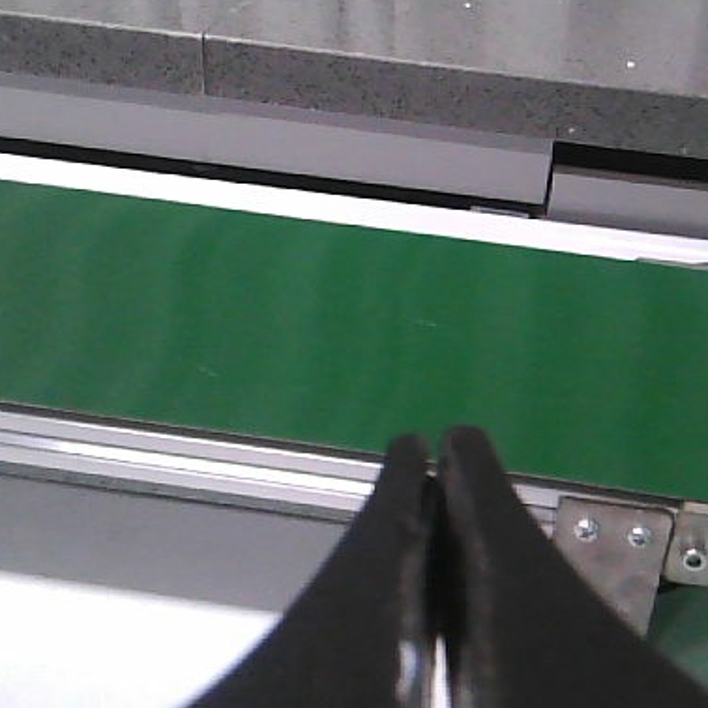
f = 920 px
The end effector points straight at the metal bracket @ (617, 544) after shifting 0.052 m right and 0.108 m down.
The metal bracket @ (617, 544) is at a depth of 0.277 m.
